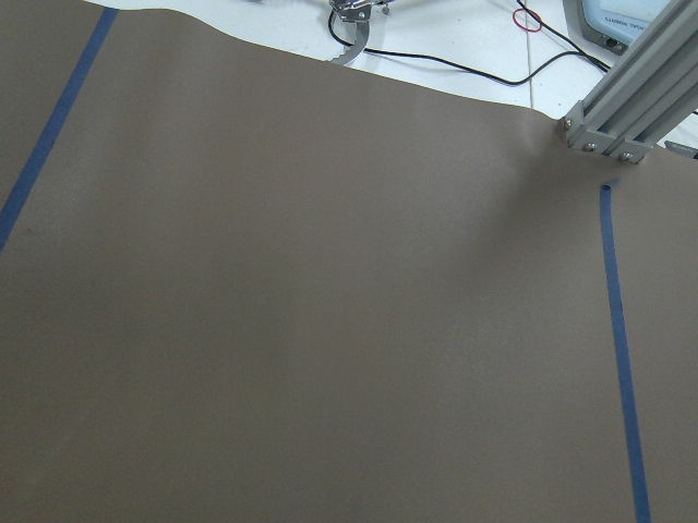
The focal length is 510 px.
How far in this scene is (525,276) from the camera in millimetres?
355

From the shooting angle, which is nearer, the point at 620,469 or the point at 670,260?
the point at 620,469

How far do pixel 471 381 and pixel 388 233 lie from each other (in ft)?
0.362

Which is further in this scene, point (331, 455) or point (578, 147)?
point (578, 147)

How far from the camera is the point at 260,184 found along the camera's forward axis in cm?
34.0

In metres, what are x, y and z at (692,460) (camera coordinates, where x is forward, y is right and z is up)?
(0.320, 0.217, -0.125)

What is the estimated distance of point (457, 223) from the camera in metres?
0.361

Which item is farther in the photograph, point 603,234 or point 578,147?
point 578,147

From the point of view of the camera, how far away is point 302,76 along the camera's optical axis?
1.279 feet

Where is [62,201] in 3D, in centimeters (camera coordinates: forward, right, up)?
(30.5, -17.3, 3.8)

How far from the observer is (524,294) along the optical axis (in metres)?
0.347

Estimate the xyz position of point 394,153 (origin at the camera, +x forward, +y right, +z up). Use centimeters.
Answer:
(37.7, 3.3, 8.3)

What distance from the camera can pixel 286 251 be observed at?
1.060ft

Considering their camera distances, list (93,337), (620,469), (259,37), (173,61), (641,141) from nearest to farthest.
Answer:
(93,337)
(620,469)
(173,61)
(641,141)
(259,37)

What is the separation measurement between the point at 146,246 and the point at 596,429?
0.297 metres

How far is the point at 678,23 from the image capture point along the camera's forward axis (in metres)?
0.318

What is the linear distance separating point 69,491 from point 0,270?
127 mm

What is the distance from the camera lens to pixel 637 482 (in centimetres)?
30.5

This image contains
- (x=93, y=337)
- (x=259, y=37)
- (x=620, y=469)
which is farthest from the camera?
(x=259, y=37)

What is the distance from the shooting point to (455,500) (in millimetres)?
276

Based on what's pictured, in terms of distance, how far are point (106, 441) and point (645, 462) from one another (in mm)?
312

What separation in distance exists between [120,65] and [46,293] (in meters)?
0.174

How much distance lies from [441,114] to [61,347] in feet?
1.015
